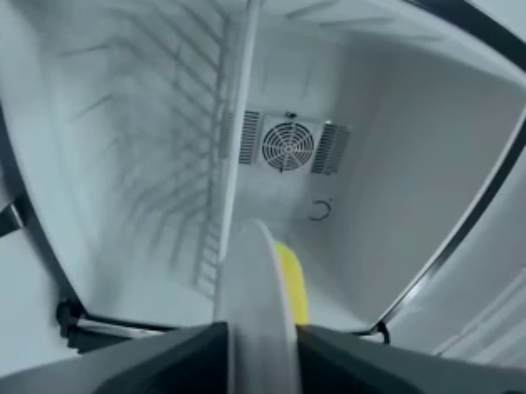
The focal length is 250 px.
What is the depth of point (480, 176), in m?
0.183
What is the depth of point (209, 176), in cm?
38.8
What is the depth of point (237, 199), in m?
0.418
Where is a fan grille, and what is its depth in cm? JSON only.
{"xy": [286, 144], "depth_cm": 35.5}
